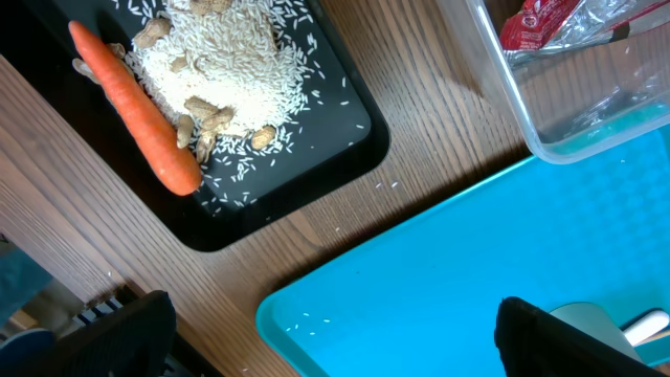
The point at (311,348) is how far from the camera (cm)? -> 38.1 cm
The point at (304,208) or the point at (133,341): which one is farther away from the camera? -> the point at (304,208)
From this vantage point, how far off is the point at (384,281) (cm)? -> 33.7 cm
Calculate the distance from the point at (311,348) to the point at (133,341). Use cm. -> 33.6 cm
